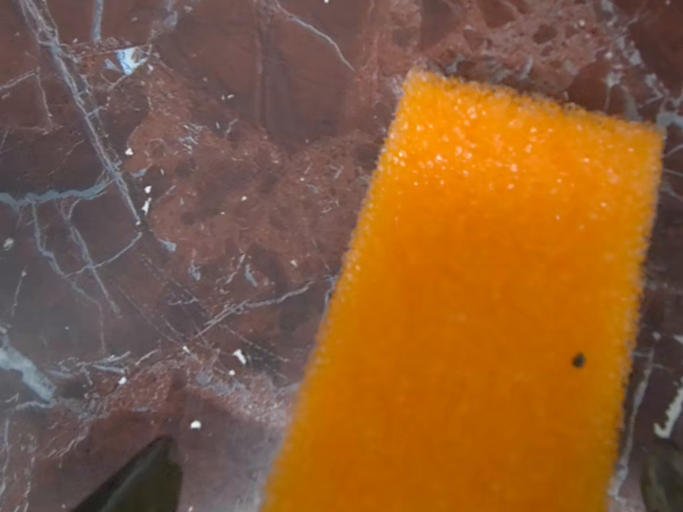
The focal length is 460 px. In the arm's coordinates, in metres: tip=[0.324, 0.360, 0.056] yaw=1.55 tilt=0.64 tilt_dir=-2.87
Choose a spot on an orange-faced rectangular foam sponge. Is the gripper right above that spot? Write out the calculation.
Orange-faced rectangular foam sponge: at (439, 480)
Going straight down, the gripper lands at: (404, 451)
Offset right in the image ≈ 0.007 m
Offset up in the image ≈ -0.005 m
Image right, in the arm's axes = (cos(yaw), sin(yaw)) = (cos(1.55), sin(1.55)) = (0.021, 1.000)
Image up, in the arm's axes = (-sin(yaw), cos(yaw)) = (-1.000, 0.021)
Move = offset right × image right + offset up × image up = 0.007 × (0.021, 1.000) + (-0.005) × (-1.000, 0.021) = (0.005, 0.007) m
Goal = tip + move = (0.324, 0.360) + (0.005, 0.007) = (0.329, 0.367) m
Distance to move = √(0.005² + 0.007²) = 0.009 m
Lined up (within 0.02 m)? 0.009 < 0.02, so yes
